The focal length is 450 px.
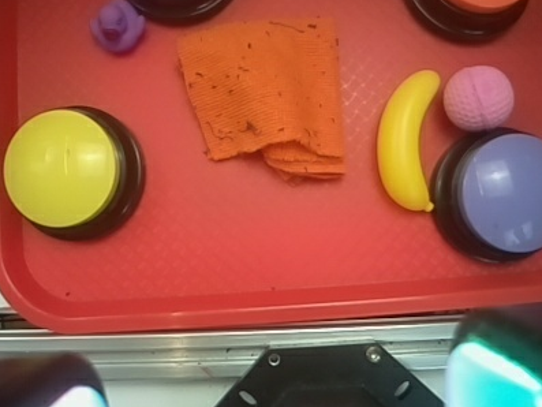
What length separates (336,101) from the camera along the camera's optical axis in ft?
0.938

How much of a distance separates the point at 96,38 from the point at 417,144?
0.706 feet

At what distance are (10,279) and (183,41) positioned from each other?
0.598 feet

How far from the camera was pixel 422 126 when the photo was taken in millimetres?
296

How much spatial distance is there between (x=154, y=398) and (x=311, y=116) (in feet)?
0.656

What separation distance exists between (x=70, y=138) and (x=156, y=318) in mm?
117

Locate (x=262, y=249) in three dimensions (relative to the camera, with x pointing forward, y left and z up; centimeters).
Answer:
(28.7, 0.5, -2.9)

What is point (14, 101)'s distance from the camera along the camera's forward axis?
0.293 metres

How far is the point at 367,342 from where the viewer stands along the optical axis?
27.4 centimetres

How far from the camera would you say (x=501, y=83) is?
26.3cm

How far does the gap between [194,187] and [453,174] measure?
162 millimetres

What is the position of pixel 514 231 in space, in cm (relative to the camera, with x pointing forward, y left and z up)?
(25.6, -14.2, -1.6)

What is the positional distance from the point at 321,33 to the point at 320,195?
10.5cm

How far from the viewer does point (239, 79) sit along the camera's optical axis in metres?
0.271

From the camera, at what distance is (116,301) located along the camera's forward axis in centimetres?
28.2

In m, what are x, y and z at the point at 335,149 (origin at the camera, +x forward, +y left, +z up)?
(0.273, -0.039, 0.033)

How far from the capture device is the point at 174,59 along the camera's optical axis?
0.297 metres

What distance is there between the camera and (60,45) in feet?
0.976
